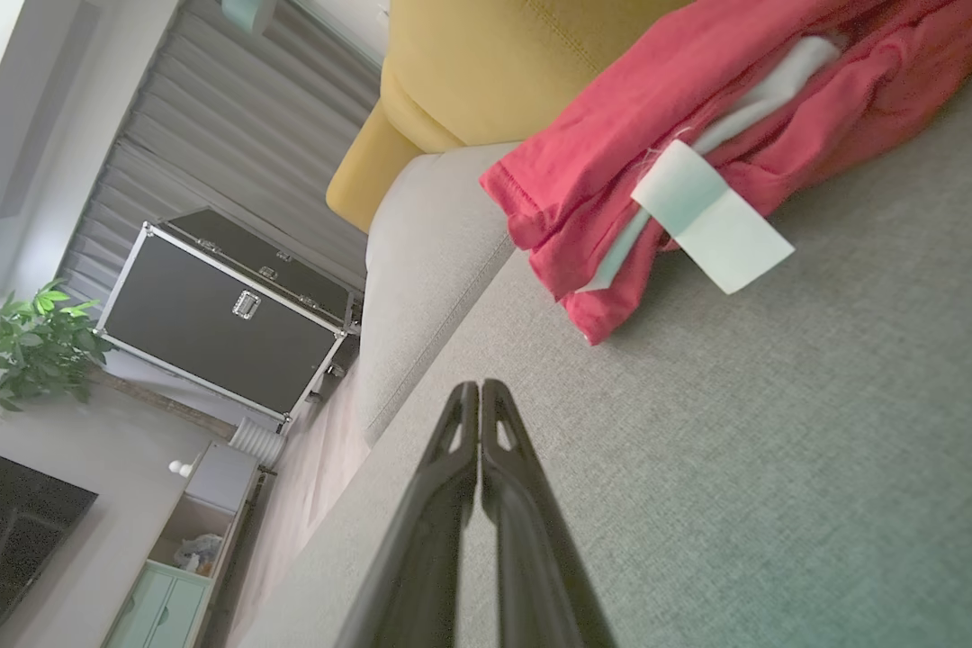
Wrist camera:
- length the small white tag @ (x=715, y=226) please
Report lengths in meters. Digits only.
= 0.056
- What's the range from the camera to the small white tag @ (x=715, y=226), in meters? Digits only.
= 0.160
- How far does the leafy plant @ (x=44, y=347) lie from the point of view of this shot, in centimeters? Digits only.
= 263.7
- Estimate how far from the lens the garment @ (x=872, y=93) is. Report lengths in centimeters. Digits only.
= 14.2
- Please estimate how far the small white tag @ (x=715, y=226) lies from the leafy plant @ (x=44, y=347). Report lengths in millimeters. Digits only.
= 3690
